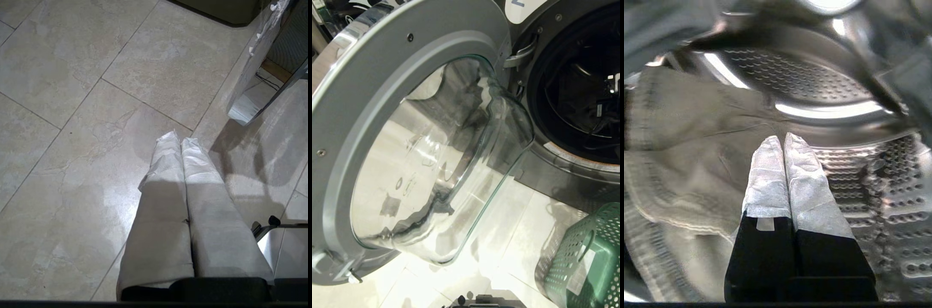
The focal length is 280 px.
**Question:** How far does point [810, 39] lie from the point of view of this shot? Tell me briefly.
**Answer:** The camera is 16 in from point [810, 39].

**Question:** Looking at this photo, what's the depth of point [848, 41]? Tell me briefly.
**Answer:** The depth is 16 in.

**Question:** Please estimate how far point [848, 41] lies from point [875, 93]. Tell me briefly.
**Answer:** It comes to 3 in.

**Question:** How far are point [866, 93] and point [819, 40] from each other? Tell me briefly.
**Answer:** Close to 4 in.

